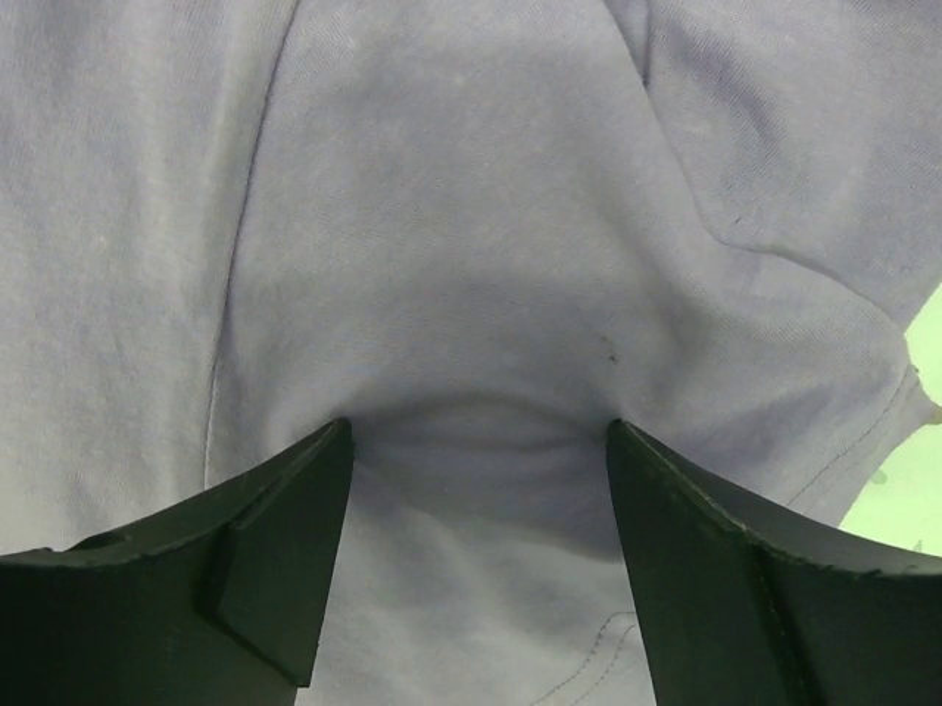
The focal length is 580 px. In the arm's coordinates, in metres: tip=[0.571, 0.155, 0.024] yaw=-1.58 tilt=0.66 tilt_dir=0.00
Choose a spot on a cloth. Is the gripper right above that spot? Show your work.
Cloth: pixel (479, 228)
Spot straight below the gripper: (477, 431)
Offset right in the picture ≈ 0.001 m
Offset up in the picture ≈ 0.051 m
Picture right, in the arm's axes = (cos(yaw), sin(yaw)) = (cos(-1.58), sin(-1.58)) = (-0.009, -1.000)
Picture up, in the arm's axes = (-sin(yaw), cos(yaw)) = (1.000, -0.009)
Move = offset right × picture right + offset up × picture up = 0.001 × (-0.009, -1.000) + 0.051 × (1.000, -0.009) = (0.051, -0.001) m
New position = tip + move = (0.571, 0.155) + (0.051, -0.001) = (0.622, 0.154) m
Distance to move = √(0.051² + (-0.001)²) = 0.051 m
Lined up (within 0.02 m)? 0.051 ≥ 0.02, so no
